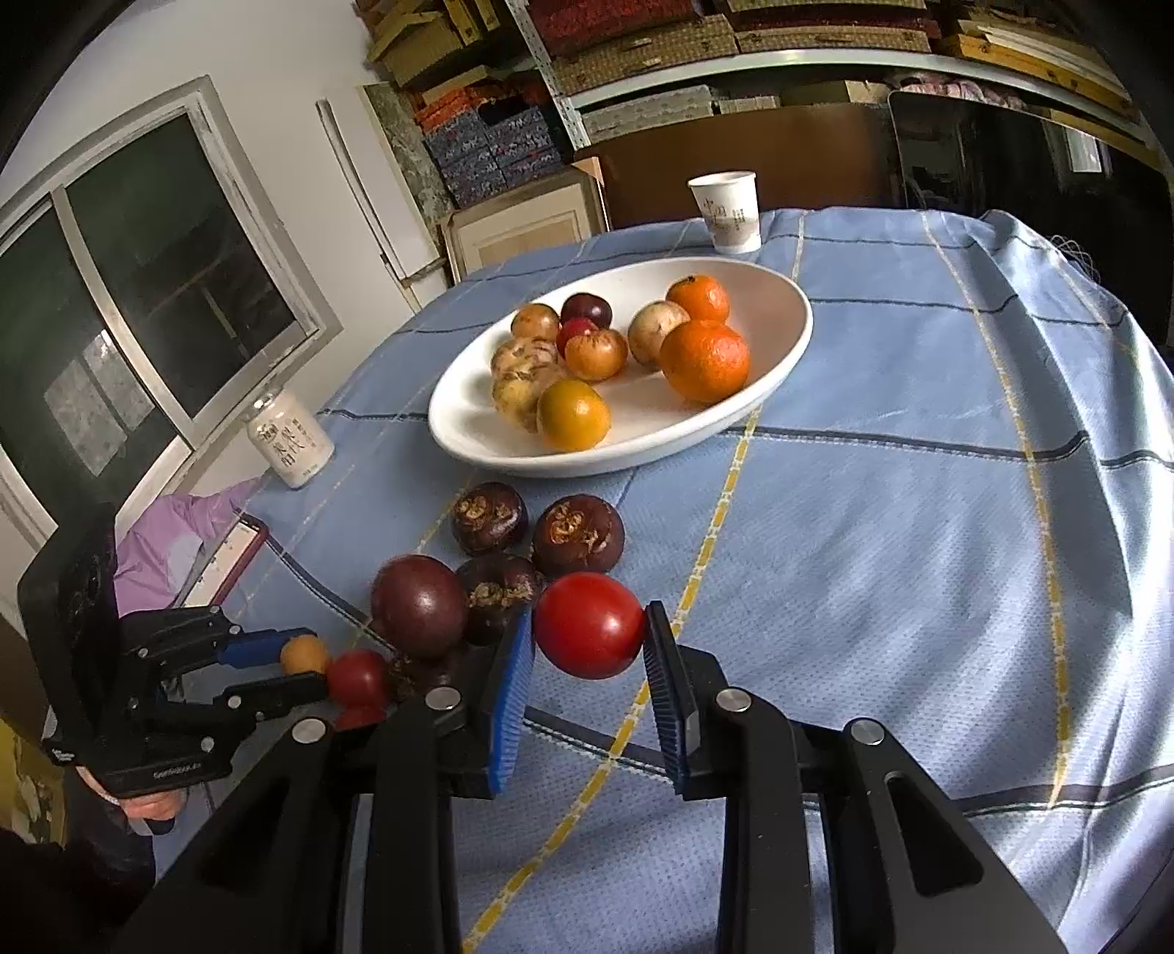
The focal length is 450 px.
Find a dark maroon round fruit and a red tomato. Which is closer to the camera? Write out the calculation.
Dark maroon round fruit: at (417, 597), depth: about 15.2 cm
Red tomato: at (588, 621), depth: about 11.0 cm
Comparison: 11.0 < 15.2
Closer to the camera: red tomato
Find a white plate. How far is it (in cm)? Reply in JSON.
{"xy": [776, 296], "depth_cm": 26.1}
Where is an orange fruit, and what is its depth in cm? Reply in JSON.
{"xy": [703, 356], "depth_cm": 20.8}
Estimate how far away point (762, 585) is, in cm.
16.4
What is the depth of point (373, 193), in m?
1.18
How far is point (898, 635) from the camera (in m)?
0.13
